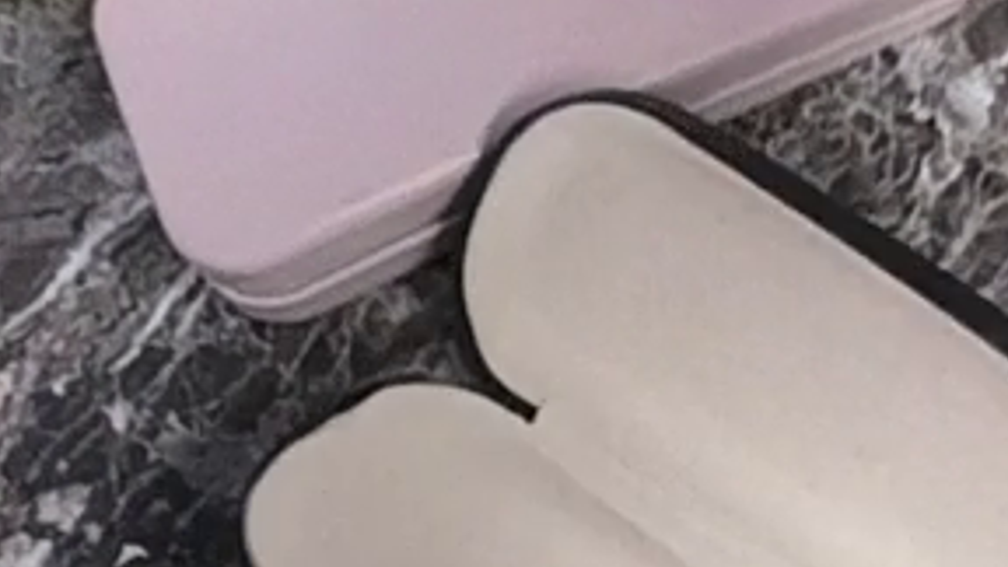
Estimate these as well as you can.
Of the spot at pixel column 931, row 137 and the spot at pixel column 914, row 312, the spot at pixel column 914, row 312 is higher.
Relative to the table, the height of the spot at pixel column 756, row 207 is 3.6 cm.
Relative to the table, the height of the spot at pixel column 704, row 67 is 2.9 cm.
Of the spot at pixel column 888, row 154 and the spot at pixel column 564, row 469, the spot at pixel column 564, row 469 is higher.
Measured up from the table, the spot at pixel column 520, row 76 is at 3.0 cm.
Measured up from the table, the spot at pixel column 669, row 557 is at 2.2 cm.
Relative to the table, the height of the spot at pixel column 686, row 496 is 2.5 cm.
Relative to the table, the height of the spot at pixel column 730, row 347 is 3.2 cm.
